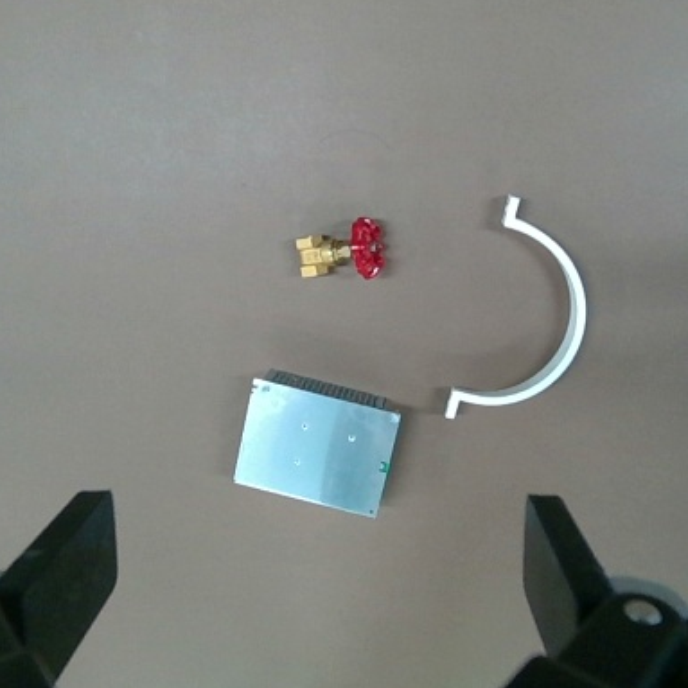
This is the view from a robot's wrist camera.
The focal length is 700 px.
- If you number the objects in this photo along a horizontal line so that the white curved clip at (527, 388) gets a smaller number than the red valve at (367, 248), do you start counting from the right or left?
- right
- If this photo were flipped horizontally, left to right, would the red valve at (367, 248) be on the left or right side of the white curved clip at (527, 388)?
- right
